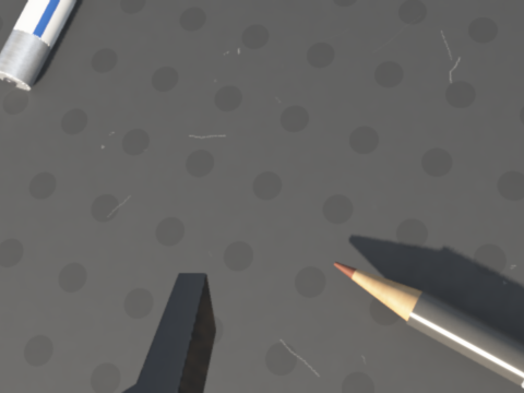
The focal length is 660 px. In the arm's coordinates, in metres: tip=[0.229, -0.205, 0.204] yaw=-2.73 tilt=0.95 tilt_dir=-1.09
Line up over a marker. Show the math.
Marker: at (463, 332)
Going straight down, the gripper lands at: (399, 344)
Error right in the image ≈ 0.024 m
Error up in the image ≈ 0.004 m
Image right, in the arm's axes = (cos(yaw), sin(yaw)) = (cos(-2.73), sin(-2.73)) = (-0.916, -0.400)
Image up, in the arm's axes = (-sin(yaw), cos(yaw)) = (0.400, -0.916)
Move = error right × image right + error up × image up = 0.024 × (-0.916, -0.400) + 0.004 × (0.400, -0.916) = (-0.020, -0.013) m
New position = tip + move = (0.229, -0.205) + (-0.020, -0.013) = (0.209, -0.218) m
Distance to move = √((-0.020)² + (-0.013)²) = 0.024 m
Lined up to begin with (within 0.02 m)? 0.024 ≥ 0.02, so no
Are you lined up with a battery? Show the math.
Battery: at (32, 42)
Going straight down, the gripper lands at: (399, 344)
Error right in the image ≈ -0.167 m
Error up in the image ≈ 0.136 m
Image right, in the arm's axes = (cos(yaw), sin(yaw)) = (cos(-2.73), sin(-2.73)) = (-0.916, -0.400)
Image up, in the arm's axes = (-sin(yaw), cos(yaw)) = (0.400, -0.916)
Move = error right × image right + error up × image up = -0.167 × (-0.916, -0.400) + 0.136 × (0.400, -0.916) = (0.207, -0.058) m
New position = tip + move = (0.229, -0.205) + (0.207, -0.058) = (0.436, -0.263) m
Distance to move = √(0.207² + (-0.058)²) = 0.215 m
Lined up (within 0.02 m)? 0.215 ≥ 0.02, so no
